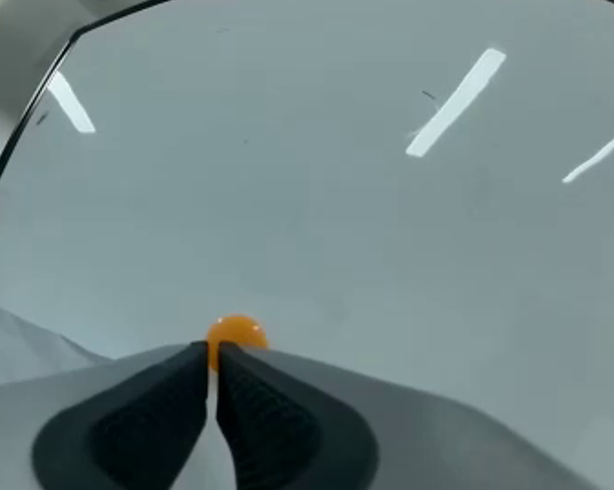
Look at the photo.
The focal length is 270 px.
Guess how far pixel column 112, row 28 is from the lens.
24.2cm
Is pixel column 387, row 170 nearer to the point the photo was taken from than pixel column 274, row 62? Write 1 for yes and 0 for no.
1
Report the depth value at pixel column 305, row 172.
15.5cm
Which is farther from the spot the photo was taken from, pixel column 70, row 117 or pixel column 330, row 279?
pixel column 70, row 117
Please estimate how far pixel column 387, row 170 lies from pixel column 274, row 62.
12.4cm
